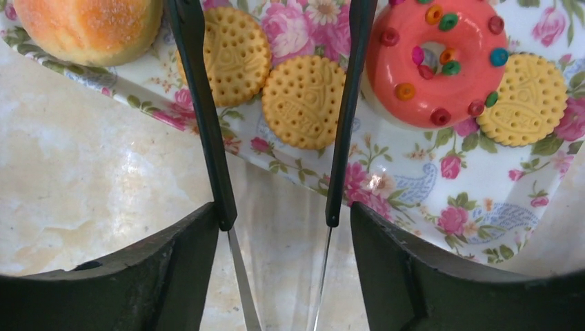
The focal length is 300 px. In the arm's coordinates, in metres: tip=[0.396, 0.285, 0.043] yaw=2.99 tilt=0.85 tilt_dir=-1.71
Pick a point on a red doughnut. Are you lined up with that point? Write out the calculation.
Red doughnut: at (433, 105)
Spot straight below the gripper: (285, 202)
Error right in the image ≈ 0.066 m
Error up in the image ≈ 0.050 m
Image right, in the arm's axes = (cos(yaw), sin(yaw)) = (cos(2.99), sin(2.99)) = (-0.989, 0.151)
Image up, in the arm's axes = (-sin(yaw), cos(yaw)) = (-0.151, -0.989)
Move = error right × image right + error up × image up = 0.066 × (-0.989, 0.151) + 0.050 × (-0.151, -0.989) = (-0.073, -0.039) m
Goal = tip + move = (0.396, 0.285) + (-0.073, -0.039) = (0.323, 0.246) m
Distance to move = √((-0.073)² + (-0.039)²) = 0.083 m
Lined up (within 0.02 m)? 0.083 ≥ 0.02, so no
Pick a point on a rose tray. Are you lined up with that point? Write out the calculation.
Rose tray: at (463, 189)
Spot straight below the gripper: (285, 202)
Error right in the image ≈ 0.101 m
Error up in the image ≈ 0.008 m
Image right, in the arm's axes = (cos(yaw), sin(yaw)) = (cos(2.99), sin(2.99)) = (-0.989, 0.151)
Image up, in the arm's axes = (-sin(yaw), cos(yaw)) = (-0.151, -0.989)
Move = error right × image right + error up × image up = 0.101 × (-0.989, 0.151) + 0.008 × (-0.151, -0.989) = (-0.101, 0.007) m
Goal = tip + move = (0.396, 0.285) + (-0.101, 0.007) = (0.295, 0.292) m
Distance to move = √((-0.101)² + 0.007²) = 0.101 m
Lined up (within 0.02 m)? 0.101 ≥ 0.02, so no
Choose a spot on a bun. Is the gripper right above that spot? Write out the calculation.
Bun: at (96, 34)
Spot straight below the gripper: (285, 202)
Error right in the image ≈ -0.082 m
Error up in the image ≈ 0.078 m
Image right, in the arm's axes = (cos(yaw), sin(yaw)) = (cos(2.99), sin(2.99)) = (-0.989, 0.151)
Image up, in the arm's axes = (-sin(yaw), cos(yaw)) = (-0.151, -0.989)
Move = error right × image right + error up × image up = -0.082 × (-0.989, 0.151) + 0.078 × (-0.151, -0.989) = (0.069, -0.090) m
Goal = tip + move = (0.396, 0.285) + (0.069, -0.090) = (0.465, 0.195) m
Distance to move = √(0.069² + (-0.090)²) = 0.113 m
Lined up (within 0.02 m)? 0.113 ≥ 0.02, so no
